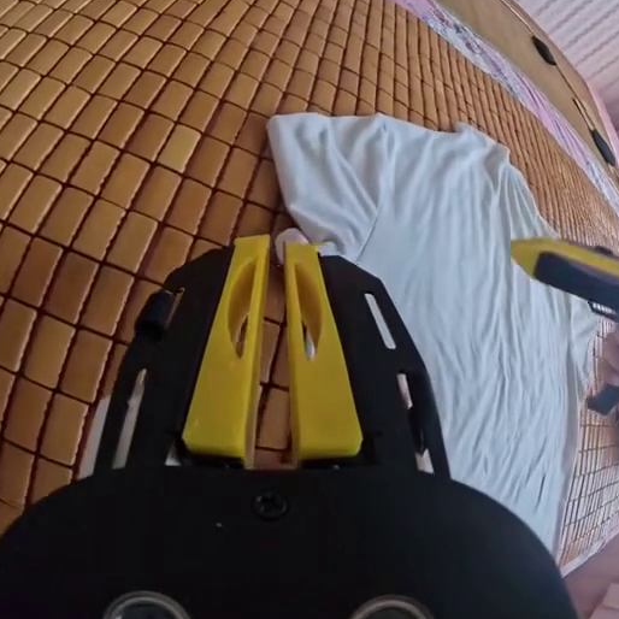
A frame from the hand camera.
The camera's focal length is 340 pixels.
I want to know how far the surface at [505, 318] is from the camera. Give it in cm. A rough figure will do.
35 cm, roughly.
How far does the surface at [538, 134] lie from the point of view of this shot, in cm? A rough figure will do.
It's 54 cm away.
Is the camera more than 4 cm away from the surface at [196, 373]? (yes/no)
Yes
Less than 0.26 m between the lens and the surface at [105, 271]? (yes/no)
Yes
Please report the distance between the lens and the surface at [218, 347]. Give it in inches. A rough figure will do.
The surface at [218, 347] sits about 3 in away.
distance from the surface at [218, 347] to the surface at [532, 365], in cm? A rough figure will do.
I'd say 41 cm.
